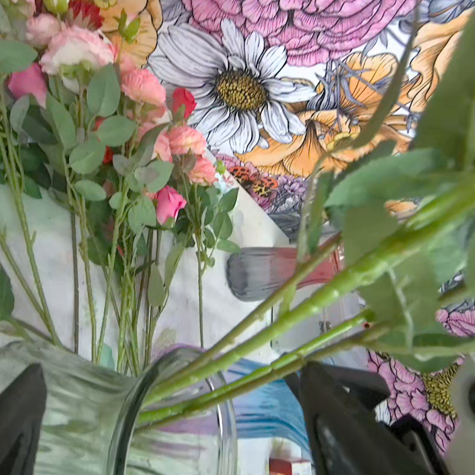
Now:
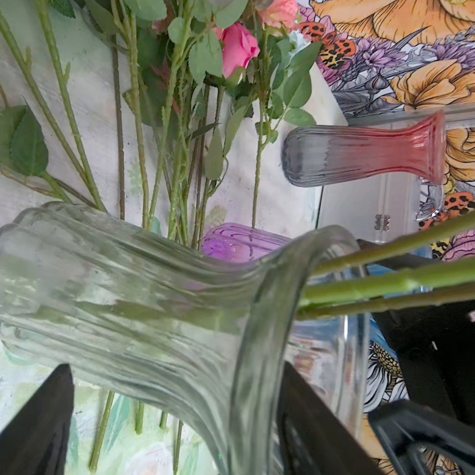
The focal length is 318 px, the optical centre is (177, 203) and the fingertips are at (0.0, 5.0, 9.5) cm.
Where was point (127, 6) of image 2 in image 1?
[78, 192]
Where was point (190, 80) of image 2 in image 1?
[130, 232]
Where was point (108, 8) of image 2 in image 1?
[65, 192]
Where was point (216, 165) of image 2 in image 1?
[158, 294]
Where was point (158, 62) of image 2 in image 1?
[106, 219]
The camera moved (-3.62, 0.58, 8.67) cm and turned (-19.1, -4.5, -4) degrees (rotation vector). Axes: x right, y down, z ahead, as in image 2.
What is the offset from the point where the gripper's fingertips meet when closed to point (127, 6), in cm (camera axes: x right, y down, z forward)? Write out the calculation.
Same point in image 1: (78, 192)
Lens distortion: small, but non-square pixels can throw off triangulation
Depth by eye: about 22.4 cm
Right of the camera: about -3.5 cm
Down from the camera: about -13.0 cm
From the fingertips = (right, down, depth) - fingertips = (-3.5, -13.0, 22.4) - (0.0, 5.0, 9.5) = (-3.5, -18.0, 12.9) cm
Would closing now pinch that exact spot? no
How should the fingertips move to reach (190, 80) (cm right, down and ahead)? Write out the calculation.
Same point in image 1: (130, 232)
Lens distortion: small, but non-square pixels can throw off triangulation
Depth by eye: about 30.7 cm
Right of the camera: about 1.3 cm
Down from the camera: about -11.1 cm
From the fingertips = (right, down, depth) - fingertips = (1.3, -11.1, 30.7) - (0.0, 5.0, 9.5) = (1.3, -16.1, 21.2) cm
Would closing now pinch that exact spot? no
